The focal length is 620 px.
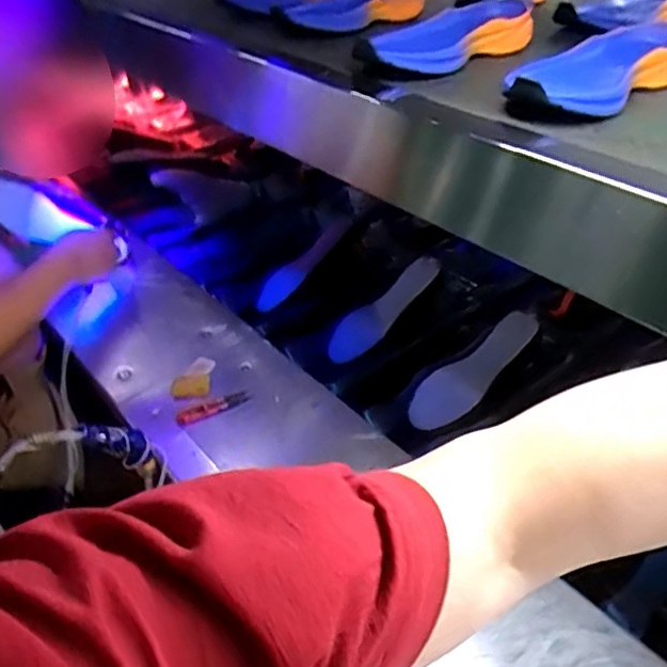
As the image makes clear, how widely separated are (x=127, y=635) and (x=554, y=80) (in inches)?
23.37

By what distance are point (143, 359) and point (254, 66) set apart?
49.3cm

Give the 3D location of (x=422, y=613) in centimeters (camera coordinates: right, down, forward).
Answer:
(3.0, 9.5, 21.1)

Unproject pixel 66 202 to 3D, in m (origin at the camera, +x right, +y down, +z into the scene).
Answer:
(-0.465, -0.229, 1.089)

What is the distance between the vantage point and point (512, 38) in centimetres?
72.8

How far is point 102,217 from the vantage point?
3.663ft

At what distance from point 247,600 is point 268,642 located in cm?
1.4

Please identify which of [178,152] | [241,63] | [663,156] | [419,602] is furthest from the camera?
[178,152]

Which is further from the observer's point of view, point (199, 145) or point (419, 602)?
point (199, 145)

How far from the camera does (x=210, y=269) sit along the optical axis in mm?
1321

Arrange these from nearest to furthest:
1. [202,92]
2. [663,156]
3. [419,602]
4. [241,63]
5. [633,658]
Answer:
[419,602], [663,156], [633,658], [241,63], [202,92]

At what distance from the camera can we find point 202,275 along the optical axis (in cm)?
132.4

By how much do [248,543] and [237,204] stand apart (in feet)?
4.672

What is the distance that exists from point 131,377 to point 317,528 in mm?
825

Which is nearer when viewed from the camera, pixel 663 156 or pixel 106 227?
pixel 663 156

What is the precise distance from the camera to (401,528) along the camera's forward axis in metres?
0.215

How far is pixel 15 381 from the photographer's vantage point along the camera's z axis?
101.3 cm

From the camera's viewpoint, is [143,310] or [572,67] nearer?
[572,67]

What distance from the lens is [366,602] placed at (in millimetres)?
199

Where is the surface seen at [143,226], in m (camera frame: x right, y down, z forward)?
(-0.426, -0.240, 1.398)

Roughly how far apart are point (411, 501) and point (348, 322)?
82.8cm

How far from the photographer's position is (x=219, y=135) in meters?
1.975

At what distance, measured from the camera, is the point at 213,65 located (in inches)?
38.16
